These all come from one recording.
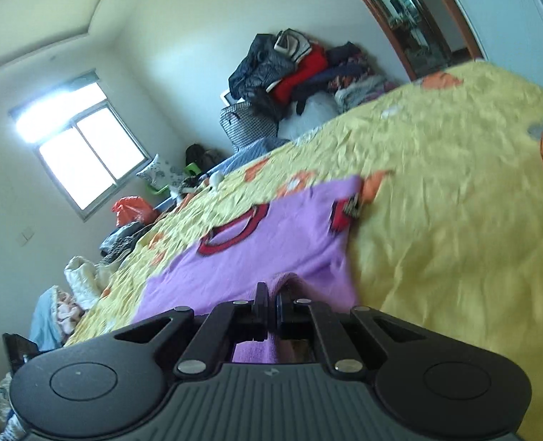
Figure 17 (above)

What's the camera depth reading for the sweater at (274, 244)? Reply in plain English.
Relative to the camera, the sweater at (274, 244) sits at a depth of 0.361 meters.
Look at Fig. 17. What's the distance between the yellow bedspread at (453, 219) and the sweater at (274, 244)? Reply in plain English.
The sweater at (274, 244) lies at a distance from the yellow bedspread at (453, 219) of about 0.229 meters.
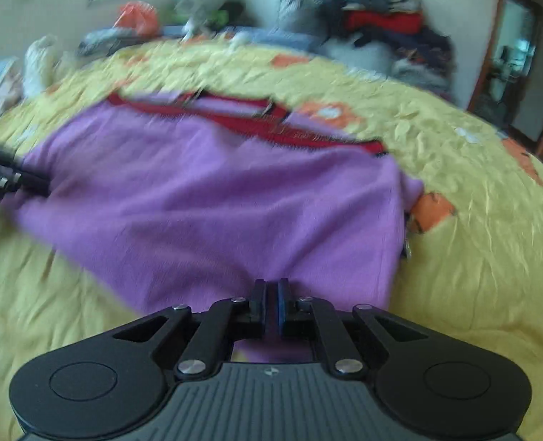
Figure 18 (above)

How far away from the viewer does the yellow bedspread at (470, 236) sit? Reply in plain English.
The estimated depth of the yellow bedspread at (470, 236) from the camera is 0.202 meters.
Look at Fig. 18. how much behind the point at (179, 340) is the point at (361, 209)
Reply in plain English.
The depth of the point at (361, 209) exceeds that of the point at (179, 340) by 0.092 meters.
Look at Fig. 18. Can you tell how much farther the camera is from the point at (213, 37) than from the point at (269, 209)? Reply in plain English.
The distance from the camera to the point at (213, 37) exceeds that to the point at (269, 209) by 0.635 meters.
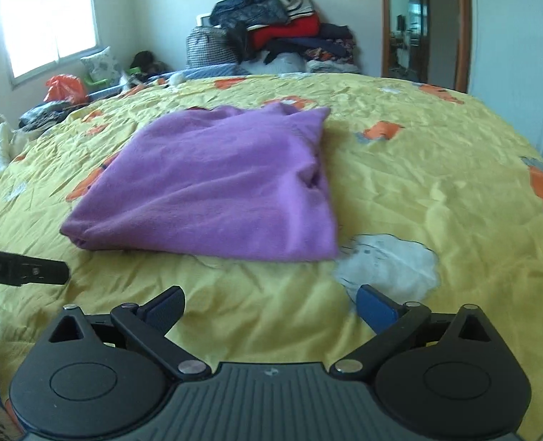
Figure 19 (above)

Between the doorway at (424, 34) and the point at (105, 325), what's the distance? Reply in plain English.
Taking depth into account, the doorway at (424, 34) and the point at (105, 325) are 4.350 meters apart.
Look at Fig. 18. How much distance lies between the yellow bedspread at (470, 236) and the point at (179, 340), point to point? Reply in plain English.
The distance separating the yellow bedspread at (470, 236) and the point at (179, 340) is roughly 0.254 meters.
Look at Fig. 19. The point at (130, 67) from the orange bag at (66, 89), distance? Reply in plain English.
The point at (130, 67) and the orange bag at (66, 89) are 1.511 meters apart.
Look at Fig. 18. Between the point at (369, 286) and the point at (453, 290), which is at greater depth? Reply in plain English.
Between the point at (369, 286) and the point at (453, 290), the one lying at greater depth is the point at (453, 290).
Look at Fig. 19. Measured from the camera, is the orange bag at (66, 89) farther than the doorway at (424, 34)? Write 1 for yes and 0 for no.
0
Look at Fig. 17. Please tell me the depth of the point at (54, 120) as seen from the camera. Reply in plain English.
The camera is separated from the point at (54, 120) by 1.982 meters.
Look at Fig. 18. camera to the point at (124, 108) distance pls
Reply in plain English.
Along the camera's viewing axis, the point at (124, 108) is 0.329 meters out.
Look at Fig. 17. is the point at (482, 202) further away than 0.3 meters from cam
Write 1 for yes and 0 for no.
0
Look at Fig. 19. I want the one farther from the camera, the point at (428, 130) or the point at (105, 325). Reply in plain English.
Comparing the point at (105, 325) and the point at (428, 130), the more distant object is the point at (428, 130).
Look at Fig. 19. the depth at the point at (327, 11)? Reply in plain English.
Seen from the camera, the point at (327, 11) lies at a depth of 1.760 meters.
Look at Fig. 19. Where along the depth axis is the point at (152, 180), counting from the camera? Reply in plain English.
The picture puts the point at (152, 180) at a depth of 0.243 meters.
